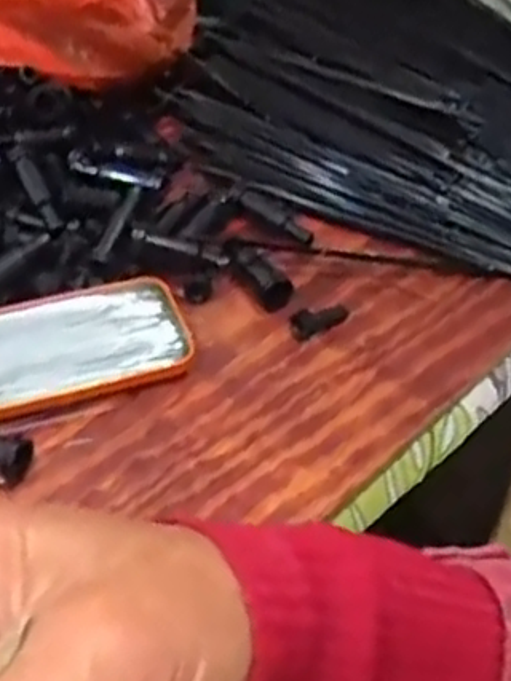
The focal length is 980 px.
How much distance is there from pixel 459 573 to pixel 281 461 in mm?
289

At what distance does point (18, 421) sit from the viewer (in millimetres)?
571

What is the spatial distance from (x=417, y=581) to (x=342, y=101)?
56.6 cm

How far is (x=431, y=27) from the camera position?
81.2cm

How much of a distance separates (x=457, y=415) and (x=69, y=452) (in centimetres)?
24.4

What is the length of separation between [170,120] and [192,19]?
8.3 cm

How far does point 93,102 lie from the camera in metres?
0.740

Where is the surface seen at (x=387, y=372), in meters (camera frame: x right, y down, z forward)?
(0.082, 0.020, 0.622)

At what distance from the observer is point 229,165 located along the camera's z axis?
0.740 meters

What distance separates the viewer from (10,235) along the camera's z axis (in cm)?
63.6

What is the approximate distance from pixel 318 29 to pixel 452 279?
278 millimetres

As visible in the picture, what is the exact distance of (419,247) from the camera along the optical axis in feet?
2.279

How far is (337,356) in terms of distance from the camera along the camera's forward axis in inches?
24.56

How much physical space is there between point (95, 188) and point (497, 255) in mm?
284

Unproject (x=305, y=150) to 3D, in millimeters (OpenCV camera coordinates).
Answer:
(38, -144, 750)

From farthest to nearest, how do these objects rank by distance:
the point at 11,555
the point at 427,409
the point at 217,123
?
the point at 217,123 > the point at 427,409 > the point at 11,555

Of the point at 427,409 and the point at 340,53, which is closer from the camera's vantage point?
the point at 427,409

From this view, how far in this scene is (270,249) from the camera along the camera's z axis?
0.665 metres

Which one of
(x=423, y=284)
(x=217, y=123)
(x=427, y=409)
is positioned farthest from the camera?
(x=217, y=123)

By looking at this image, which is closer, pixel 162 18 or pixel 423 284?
pixel 423 284

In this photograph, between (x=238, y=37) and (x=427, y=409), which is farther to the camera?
(x=238, y=37)

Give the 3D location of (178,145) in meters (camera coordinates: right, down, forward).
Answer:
(-0.061, -0.153, 0.771)

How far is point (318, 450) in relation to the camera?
23.06 inches
